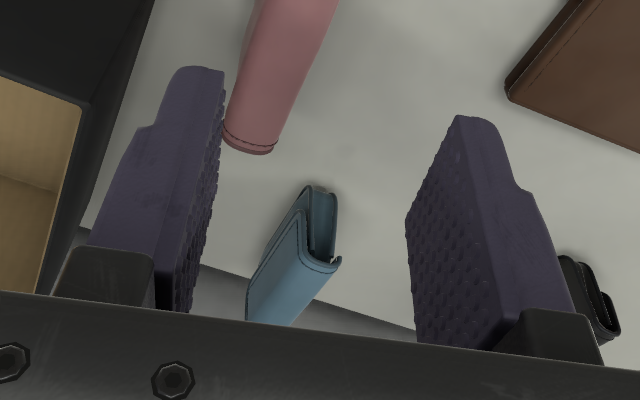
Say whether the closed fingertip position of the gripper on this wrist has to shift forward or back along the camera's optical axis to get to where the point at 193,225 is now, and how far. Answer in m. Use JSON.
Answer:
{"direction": "back", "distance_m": 0.036}

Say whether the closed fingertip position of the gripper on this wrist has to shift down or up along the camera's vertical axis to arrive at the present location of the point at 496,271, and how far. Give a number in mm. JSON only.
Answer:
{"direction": "down", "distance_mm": 23}

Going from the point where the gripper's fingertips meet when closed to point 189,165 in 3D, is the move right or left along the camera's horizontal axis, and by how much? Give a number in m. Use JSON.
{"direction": "left", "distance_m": 0.024}

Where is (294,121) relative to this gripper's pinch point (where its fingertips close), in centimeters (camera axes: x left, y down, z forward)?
(1.6, -3.4, 17.9)

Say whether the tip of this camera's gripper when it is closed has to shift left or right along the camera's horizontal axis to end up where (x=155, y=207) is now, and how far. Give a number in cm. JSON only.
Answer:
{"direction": "left", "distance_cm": 2.7}

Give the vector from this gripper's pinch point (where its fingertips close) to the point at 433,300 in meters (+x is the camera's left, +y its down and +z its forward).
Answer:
(-0.023, 0.033, -0.015)

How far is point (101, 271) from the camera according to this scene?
0.07 m

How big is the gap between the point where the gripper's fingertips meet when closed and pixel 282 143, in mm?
194

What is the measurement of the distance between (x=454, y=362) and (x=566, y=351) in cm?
2.2

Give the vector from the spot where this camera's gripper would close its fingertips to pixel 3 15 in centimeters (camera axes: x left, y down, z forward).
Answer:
(9.9, -4.6, 3.4)

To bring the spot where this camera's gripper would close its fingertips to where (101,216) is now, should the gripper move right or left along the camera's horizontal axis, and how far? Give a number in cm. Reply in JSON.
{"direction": "left", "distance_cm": 3.5}

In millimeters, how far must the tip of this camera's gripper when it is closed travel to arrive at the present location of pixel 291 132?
188

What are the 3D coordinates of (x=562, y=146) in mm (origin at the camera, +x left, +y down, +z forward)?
(-144, -32, 319)

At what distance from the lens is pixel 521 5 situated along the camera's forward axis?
256 mm

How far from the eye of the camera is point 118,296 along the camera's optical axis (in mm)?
72

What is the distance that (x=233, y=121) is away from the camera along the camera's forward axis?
0.740ft

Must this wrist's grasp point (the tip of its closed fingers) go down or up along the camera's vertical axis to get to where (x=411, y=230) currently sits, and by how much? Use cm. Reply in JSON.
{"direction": "down", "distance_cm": 1.9}

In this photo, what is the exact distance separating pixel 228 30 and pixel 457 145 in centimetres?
18.5

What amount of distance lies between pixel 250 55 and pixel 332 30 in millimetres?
77

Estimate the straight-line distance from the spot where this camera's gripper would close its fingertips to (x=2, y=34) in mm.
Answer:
107
